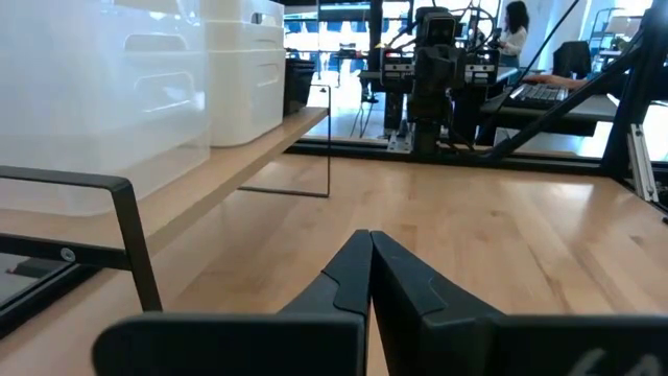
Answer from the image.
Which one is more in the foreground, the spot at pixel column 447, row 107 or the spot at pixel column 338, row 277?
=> the spot at pixel column 338, row 277
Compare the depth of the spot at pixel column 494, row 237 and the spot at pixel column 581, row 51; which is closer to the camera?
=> the spot at pixel column 494, row 237
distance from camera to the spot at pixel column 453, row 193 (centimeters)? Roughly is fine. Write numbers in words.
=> fifty-nine centimetres
